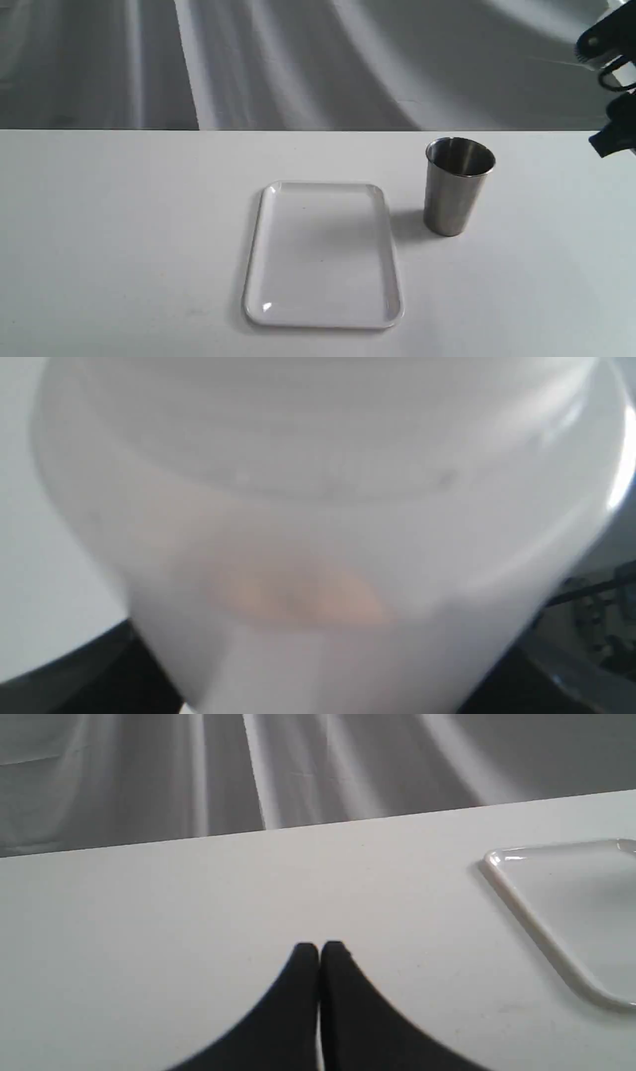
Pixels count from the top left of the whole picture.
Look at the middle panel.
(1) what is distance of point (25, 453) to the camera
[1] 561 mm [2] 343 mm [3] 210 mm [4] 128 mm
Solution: 2
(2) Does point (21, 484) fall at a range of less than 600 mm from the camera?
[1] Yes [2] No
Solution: 1
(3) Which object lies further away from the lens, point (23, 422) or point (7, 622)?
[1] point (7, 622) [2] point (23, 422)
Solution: 2
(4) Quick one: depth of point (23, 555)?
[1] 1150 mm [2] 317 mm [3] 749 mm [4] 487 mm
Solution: 2
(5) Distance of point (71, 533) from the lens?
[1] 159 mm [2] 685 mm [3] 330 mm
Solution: 3
